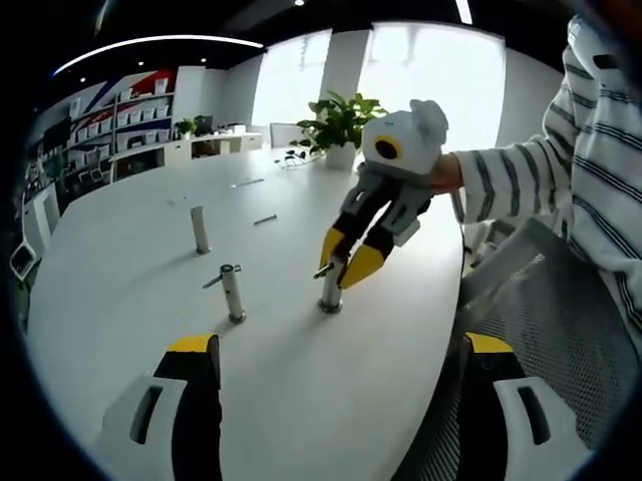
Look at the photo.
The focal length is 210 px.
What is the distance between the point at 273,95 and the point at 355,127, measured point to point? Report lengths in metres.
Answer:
~3.393 m
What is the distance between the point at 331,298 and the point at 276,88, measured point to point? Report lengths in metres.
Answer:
~4.117 m
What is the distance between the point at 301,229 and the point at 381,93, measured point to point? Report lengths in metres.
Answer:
~2.602 m
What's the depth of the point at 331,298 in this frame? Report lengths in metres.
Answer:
~0.213 m
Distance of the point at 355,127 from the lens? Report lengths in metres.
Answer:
~0.792 m
